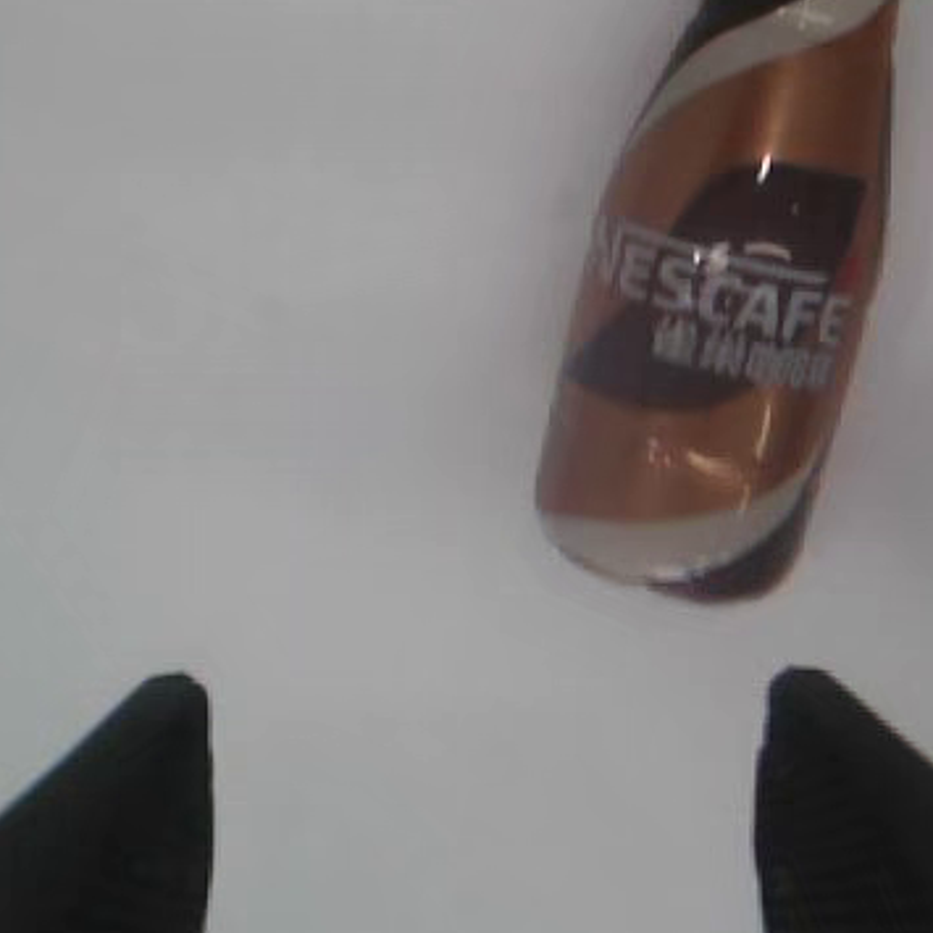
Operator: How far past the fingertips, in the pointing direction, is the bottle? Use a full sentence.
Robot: The approach depth from the fingertips to the bottle is about 0.133 metres.
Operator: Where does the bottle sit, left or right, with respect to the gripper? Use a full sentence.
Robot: Measured against the claw, the bottle lies right.
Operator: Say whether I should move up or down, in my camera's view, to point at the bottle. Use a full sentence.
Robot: The gripper, to aim squarely at the bottle, must move in the image up.
